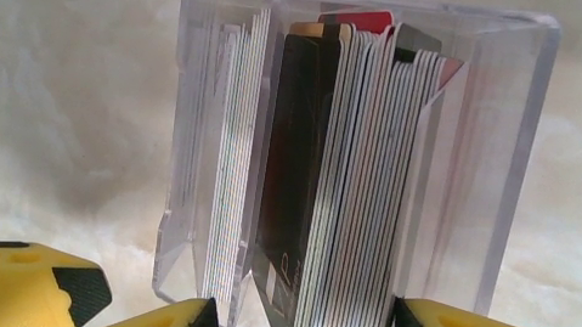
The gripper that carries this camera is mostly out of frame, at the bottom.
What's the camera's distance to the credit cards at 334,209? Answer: About 92 mm.
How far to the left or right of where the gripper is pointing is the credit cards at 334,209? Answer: 5 mm to the right.
